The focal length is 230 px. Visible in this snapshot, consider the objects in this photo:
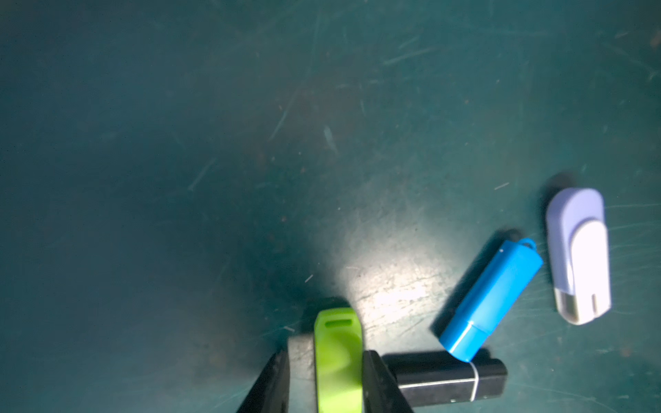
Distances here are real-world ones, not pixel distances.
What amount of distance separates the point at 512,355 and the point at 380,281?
8.2cm

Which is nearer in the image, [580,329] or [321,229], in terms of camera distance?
[321,229]

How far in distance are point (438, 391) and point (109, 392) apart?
135 mm

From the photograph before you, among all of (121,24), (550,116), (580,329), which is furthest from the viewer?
(580,329)

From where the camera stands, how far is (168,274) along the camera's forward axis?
8.1 centimetres

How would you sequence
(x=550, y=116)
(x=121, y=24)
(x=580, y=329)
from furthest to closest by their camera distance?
(x=580, y=329)
(x=550, y=116)
(x=121, y=24)

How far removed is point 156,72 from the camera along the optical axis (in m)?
0.067

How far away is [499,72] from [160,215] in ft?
0.405

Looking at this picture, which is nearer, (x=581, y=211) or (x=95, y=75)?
(x=95, y=75)

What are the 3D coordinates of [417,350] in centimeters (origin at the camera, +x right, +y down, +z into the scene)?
(4.0, 5.8, 10.4)

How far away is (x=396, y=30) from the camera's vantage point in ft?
0.238

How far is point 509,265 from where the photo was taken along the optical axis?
3.63 inches

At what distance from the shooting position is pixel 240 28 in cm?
6.7

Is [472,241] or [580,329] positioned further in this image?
[580,329]

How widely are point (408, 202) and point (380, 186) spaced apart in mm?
12

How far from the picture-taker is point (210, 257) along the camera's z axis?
0.082 metres

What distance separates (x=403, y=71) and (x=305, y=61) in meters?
0.032

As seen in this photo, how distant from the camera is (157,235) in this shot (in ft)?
0.256

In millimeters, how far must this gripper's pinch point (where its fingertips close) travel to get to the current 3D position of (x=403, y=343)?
34

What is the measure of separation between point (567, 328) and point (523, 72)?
115mm

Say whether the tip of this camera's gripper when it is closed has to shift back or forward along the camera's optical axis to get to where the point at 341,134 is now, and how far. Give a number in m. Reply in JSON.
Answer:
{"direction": "back", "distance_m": 0.017}

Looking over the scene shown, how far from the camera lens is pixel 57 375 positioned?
85 mm

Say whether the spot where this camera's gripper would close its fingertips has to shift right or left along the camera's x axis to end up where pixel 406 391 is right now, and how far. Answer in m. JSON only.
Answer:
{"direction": "right", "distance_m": 0.034}

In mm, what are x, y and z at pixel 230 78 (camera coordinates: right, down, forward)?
(-30, -38, 70)

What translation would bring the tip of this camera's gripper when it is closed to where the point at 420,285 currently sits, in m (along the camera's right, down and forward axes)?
(0.038, -0.022, 0.001)

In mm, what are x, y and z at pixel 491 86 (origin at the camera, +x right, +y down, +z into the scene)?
(57, -42, 80)

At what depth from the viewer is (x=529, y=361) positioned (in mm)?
115
